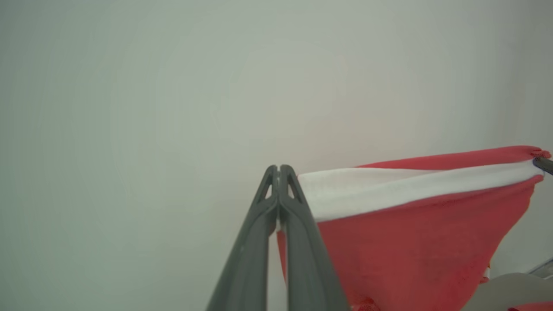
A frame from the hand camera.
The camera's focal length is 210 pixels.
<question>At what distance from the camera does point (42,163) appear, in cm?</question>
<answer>I'd say 19.8 centimetres.</answer>
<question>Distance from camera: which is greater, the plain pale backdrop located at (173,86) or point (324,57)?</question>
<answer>Point (324,57), it's more distant.</answer>
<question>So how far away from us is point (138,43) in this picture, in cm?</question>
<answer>Roughly 18.8 centimetres.</answer>
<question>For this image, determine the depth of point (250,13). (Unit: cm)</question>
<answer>I'd estimate 25.7 centimetres.</answer>
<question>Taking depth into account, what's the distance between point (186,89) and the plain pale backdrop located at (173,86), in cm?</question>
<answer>The distance is about 1.2 centimetres.</answer>
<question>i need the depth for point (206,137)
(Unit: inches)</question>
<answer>9.0 inches from the camera.</answer>
